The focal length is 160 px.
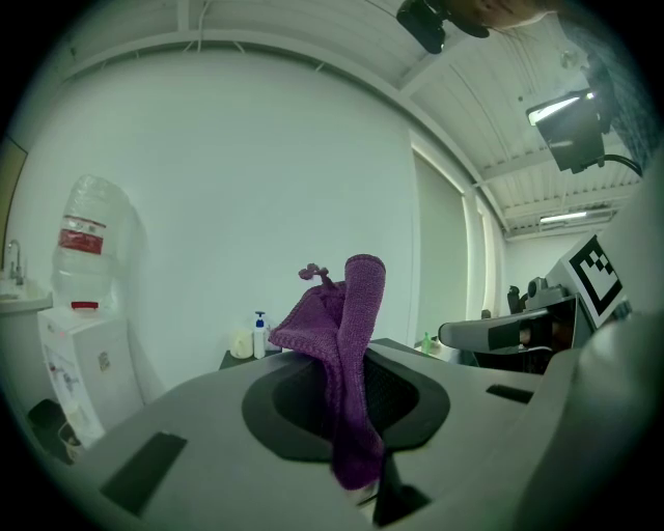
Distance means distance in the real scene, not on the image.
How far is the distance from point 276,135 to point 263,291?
78.1 cm

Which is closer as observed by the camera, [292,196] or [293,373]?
[293,373]

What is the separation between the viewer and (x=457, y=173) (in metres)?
1.57

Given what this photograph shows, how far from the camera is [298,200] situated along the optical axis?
0.69 m

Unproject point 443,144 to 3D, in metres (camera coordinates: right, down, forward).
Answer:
(1.281, -1.428, 1.345)

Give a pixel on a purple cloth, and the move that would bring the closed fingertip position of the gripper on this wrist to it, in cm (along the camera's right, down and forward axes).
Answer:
(349, 332), offset (0.0, -1.5, -2.6)

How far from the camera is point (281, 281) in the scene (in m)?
0.64

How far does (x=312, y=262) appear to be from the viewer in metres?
0.71

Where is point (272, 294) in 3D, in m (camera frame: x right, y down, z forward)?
(-0.261, 0.120, 0.625)

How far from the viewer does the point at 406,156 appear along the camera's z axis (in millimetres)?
1064

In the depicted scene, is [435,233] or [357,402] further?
[435,233]

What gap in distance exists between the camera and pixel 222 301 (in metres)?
0.54

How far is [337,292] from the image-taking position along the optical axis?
0.339ft

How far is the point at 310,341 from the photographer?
8.1 centimetres

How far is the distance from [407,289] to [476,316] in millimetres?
1916

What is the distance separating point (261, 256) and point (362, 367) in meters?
0.63

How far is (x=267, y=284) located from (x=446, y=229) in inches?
75.49

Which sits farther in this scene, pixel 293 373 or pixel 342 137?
pixel 342 137
